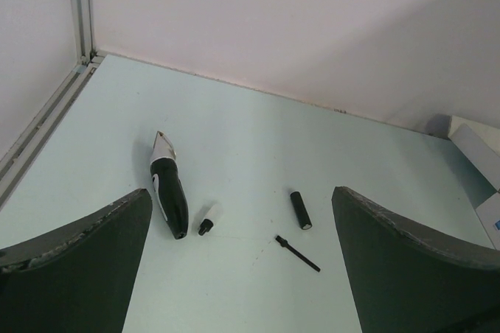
State the distance between the gripper fingertips and the short black cylinder.
Answer: 16 inches.
